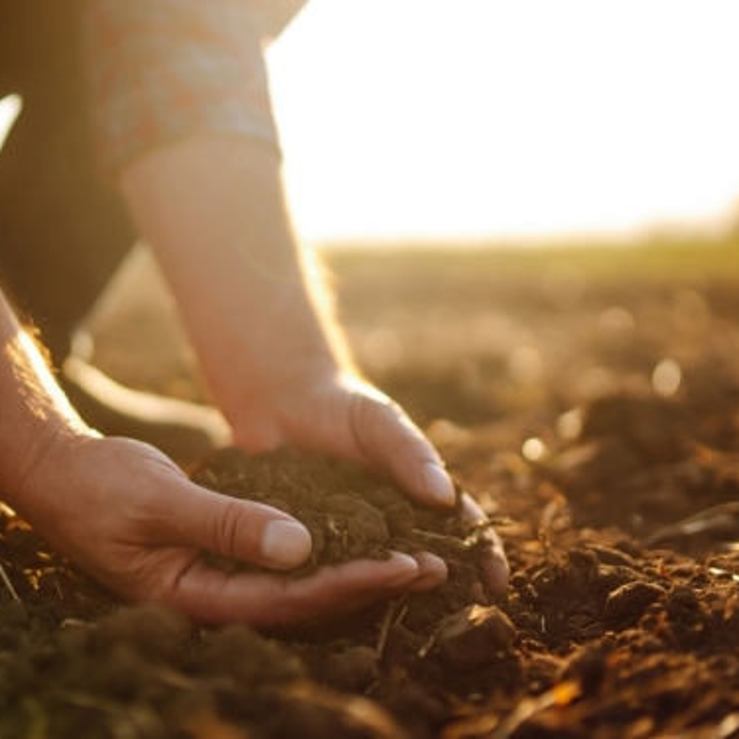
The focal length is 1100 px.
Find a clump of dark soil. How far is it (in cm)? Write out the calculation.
Pixel: (341, 511)
Opposite edges: (196, 471), (487, 546)
Span in pixels = √((487 - 196)² + (546 - 471)²) = 301 px
True span ≈ 13.1 cm
Depth = focal length · true span / span in pixels = 1100 · 13.1 / 301 = 47.9 cm
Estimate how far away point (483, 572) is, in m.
0.478
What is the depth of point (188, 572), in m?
0.438
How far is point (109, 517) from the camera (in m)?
0.429
